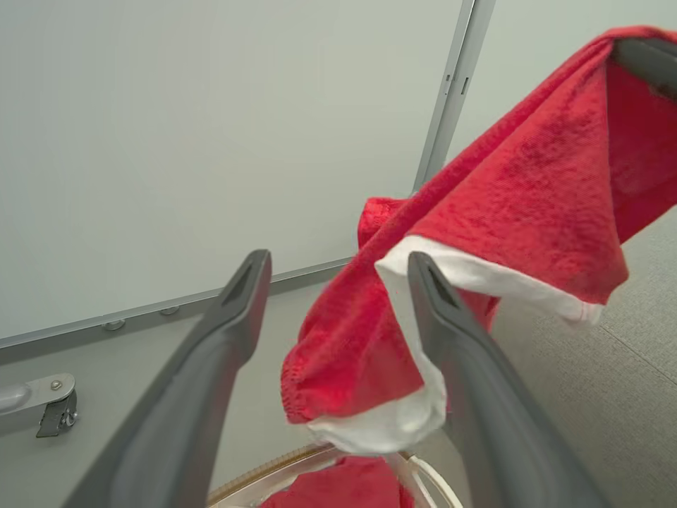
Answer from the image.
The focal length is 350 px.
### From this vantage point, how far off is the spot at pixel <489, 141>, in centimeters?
about 12.9 cm

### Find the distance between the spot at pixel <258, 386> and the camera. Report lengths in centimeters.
about 61.4 cm

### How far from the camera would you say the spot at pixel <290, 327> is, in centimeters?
about 73.4 cm

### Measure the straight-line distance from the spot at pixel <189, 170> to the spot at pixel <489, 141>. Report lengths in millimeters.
about 500 mm

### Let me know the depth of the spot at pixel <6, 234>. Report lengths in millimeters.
about 443 mm

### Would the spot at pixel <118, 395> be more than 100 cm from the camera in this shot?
no

